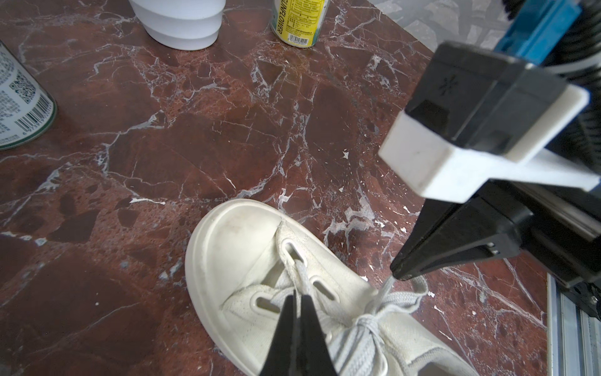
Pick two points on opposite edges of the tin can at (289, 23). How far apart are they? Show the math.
Real size ≈ 8.2 cm
Edges: (270, 23), (321, 23)
Apparent size = 321 − 270 = 51 px
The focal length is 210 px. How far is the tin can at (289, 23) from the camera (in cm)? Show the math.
Depth = focal length × real size ÷ apparent size = 210 × 8.2 ÷ 51 = 33.8 cm
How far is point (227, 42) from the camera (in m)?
0.303
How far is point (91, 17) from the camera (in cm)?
25.3
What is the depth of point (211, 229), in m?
0.147
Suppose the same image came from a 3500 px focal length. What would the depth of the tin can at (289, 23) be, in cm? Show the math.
Depth = focal length × real size ÷ apparent size = 3500 × 8.2 ÷ 51 = 562.7 cm
